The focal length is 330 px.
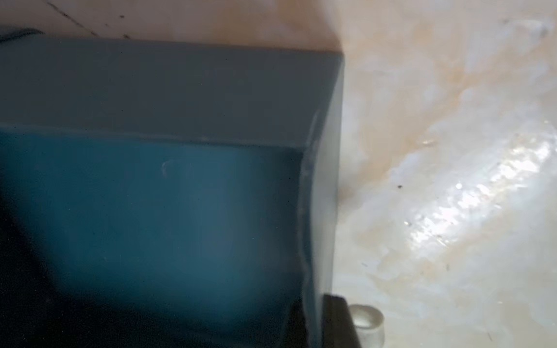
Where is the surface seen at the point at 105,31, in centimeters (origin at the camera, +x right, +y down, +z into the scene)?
(-6.4, -5.0, 12.5)

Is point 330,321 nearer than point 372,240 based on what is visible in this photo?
Yes

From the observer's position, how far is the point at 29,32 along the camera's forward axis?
129mm

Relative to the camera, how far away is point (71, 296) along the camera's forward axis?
211mm

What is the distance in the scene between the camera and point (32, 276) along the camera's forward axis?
197 mm

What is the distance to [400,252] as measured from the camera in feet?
0.474

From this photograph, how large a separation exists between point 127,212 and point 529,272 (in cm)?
17.8

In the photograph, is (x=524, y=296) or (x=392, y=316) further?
(x=392, y=316)

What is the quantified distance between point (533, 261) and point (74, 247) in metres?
0.217

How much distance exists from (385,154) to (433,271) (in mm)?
62

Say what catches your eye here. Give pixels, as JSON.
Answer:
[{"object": "small clear knob", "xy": [368, 324]}]

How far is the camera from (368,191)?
0.130m

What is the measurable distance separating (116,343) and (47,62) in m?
0.155

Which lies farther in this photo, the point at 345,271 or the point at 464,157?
the point at 345,271

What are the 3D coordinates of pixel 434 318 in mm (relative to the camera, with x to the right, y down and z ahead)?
(78, 66, 163)

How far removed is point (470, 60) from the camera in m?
0.091

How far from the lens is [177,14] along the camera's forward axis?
4.42 inches

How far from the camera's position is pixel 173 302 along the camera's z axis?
19.2 cm
